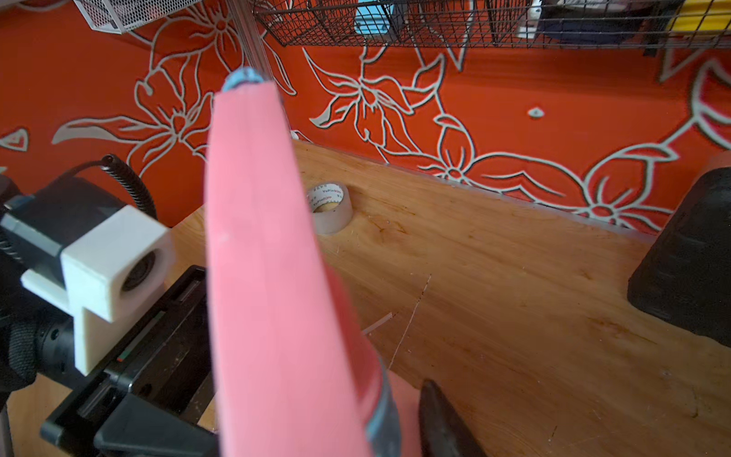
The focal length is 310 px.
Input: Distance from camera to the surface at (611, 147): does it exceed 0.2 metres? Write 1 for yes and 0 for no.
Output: 1
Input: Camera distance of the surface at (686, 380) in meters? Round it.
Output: 0.33 metres
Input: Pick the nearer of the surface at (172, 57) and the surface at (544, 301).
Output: the surface at (544, 301)
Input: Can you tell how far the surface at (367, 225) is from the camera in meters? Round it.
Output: 0.56 metres
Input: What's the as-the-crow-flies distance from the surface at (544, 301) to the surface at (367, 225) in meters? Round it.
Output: 0.29 metres
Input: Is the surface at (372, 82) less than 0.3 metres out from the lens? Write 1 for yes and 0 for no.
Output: 0
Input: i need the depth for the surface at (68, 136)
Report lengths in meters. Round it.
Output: 0.51 metres
